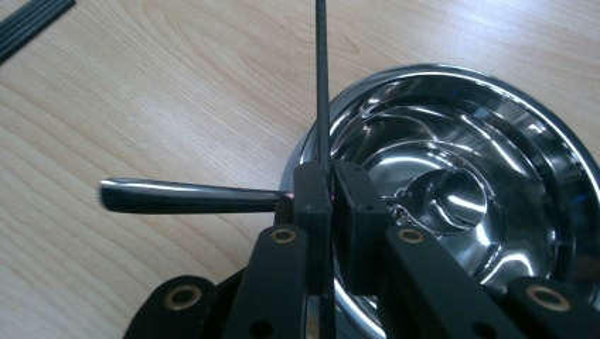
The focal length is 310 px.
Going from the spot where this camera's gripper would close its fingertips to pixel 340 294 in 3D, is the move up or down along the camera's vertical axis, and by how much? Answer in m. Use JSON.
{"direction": "down", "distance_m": 0.031}

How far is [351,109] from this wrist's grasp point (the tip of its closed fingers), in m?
0.049

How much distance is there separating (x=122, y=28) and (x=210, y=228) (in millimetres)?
160

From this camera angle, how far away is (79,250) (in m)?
0.163

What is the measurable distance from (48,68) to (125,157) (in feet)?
0.293

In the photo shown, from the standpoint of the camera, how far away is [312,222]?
76mm

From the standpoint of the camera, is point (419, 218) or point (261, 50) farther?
point (261, 50)

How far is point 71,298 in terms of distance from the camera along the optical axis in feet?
0.507

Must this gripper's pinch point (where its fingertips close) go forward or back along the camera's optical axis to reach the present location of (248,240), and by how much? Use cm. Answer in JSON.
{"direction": "forward", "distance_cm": 5.5}

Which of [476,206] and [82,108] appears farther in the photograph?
[82,108]

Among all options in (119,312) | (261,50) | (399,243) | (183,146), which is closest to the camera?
(399,243)

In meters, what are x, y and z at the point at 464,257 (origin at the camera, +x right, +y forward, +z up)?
(0.086, 0.159, -0.046)

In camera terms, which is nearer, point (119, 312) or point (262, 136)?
point (119, 312)

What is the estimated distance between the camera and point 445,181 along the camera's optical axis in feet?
0.537

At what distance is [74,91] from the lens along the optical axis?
0.197 metres

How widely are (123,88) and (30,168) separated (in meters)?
0.071

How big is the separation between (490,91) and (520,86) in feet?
0.288

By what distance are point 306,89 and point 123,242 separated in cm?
14.1

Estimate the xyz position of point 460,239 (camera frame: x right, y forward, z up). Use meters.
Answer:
(0.085, 0.162, -0.037)

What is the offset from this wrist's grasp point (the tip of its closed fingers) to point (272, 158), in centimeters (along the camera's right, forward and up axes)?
(-2.5, 7.3, 1.3)

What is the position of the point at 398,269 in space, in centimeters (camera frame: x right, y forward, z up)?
(2.0, 6.3, -2.1)

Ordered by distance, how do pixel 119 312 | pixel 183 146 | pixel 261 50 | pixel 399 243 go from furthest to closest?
pixel 261 50 → pixel 183 146 → pixel 119 312 → pixel 399 243

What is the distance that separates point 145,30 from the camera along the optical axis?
0.217 metres

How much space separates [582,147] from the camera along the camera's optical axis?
13.9 centimetres

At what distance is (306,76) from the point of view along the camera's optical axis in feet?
0.680

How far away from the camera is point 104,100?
0.195 metres

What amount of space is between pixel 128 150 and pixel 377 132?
0.146m
